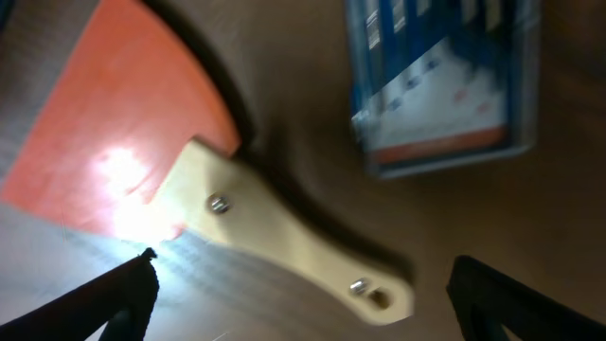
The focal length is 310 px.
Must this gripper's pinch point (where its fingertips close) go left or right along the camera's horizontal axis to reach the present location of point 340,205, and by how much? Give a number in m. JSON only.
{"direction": "right", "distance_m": 0.020}

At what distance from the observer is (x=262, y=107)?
13.7 cm

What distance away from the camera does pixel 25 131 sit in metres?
0.131

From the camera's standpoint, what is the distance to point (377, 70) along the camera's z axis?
13.5cm

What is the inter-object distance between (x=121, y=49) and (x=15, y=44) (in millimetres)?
48

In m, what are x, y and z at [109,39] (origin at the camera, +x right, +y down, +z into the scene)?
(-0.072, -0.049, 0.115)

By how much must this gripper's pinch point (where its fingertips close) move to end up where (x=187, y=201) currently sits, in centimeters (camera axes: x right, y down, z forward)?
(-4.7, -2.1, 3.4)

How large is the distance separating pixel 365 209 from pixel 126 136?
0.364ft

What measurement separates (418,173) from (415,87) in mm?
41

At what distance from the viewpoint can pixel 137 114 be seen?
0.399ft

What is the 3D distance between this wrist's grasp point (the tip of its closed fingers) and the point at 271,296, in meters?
0.073

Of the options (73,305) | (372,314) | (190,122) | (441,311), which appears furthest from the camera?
(441,311)

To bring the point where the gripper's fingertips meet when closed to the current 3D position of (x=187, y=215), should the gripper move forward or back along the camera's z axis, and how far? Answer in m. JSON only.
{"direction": "forward", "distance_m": 0.036}

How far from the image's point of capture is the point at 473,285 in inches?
3.21

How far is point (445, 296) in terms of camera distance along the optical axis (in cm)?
16.7

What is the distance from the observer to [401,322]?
168mm

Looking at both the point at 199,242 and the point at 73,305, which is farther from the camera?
the point at 199,242

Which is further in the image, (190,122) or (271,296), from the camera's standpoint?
(271,296)

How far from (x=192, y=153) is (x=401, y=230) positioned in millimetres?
107

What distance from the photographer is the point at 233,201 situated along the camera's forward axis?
5.16 inches

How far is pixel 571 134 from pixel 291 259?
0.492ft

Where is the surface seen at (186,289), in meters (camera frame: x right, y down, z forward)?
(-0.057, 0.061, 0.154)

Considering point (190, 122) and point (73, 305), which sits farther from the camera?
point (190, 122)

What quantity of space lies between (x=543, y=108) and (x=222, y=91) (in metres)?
0.152

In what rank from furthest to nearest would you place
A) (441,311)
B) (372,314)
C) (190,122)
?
1. (441,311)
2. (372,314)
3. (190,122)

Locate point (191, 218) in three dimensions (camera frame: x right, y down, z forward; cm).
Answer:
(-4.6, 2.1, 13.1)

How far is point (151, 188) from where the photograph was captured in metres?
0.129
